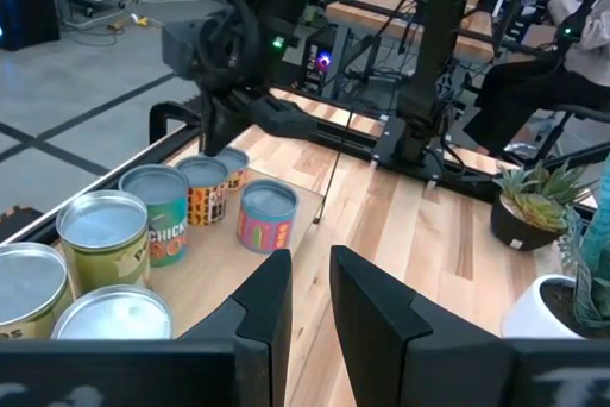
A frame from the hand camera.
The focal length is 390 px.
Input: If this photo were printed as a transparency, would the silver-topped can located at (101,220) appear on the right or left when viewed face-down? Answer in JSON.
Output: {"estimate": "right"}
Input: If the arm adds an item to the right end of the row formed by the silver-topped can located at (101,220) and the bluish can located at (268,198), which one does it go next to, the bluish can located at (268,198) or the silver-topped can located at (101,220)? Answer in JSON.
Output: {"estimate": "the bluish can"}
